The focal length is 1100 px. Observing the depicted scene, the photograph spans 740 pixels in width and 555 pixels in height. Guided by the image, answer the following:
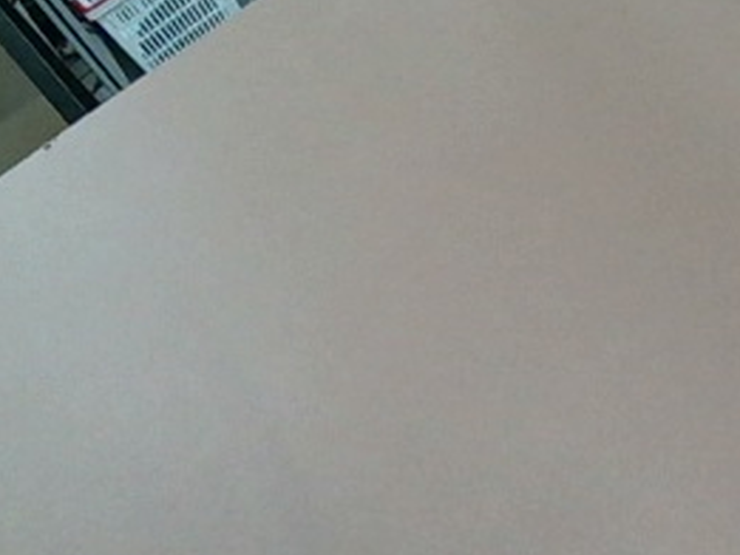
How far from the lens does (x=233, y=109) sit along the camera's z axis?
0.68 meters

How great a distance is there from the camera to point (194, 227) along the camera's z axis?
1.984 feet

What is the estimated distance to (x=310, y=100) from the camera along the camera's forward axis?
637 millimetres

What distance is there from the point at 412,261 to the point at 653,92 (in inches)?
5.18

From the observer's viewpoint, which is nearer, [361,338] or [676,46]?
[361,338]

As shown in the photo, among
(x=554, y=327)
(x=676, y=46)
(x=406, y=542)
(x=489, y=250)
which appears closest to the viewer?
(x=406, y=542)

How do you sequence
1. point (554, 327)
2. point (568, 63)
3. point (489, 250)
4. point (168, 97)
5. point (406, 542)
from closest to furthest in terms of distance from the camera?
point (406, 542) < point (554, 327) < point (489, 250) < point (568, 63) < point (168, 97)

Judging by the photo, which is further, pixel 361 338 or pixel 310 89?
pixel 310 89

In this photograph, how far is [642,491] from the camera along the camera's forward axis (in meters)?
0.34

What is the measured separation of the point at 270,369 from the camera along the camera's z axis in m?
0.48

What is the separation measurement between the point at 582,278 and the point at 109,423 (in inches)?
9.03

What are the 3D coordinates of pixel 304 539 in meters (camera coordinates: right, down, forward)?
(-0.023, 0.096, 0.405)

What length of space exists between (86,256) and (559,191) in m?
0.29

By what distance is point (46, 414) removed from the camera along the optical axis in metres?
0.55

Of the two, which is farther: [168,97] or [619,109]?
[168,97]

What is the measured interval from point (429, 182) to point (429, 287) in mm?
73

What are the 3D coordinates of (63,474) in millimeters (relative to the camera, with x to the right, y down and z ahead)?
(-133, 88, 509)

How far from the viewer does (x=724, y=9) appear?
503 mm

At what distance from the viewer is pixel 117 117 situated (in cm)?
74.9

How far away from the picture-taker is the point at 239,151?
63.8 centimetres

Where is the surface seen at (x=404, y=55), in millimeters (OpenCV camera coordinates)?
(21, -121, 622)

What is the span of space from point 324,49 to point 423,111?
0.411ft

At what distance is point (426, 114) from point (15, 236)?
278 millimetres
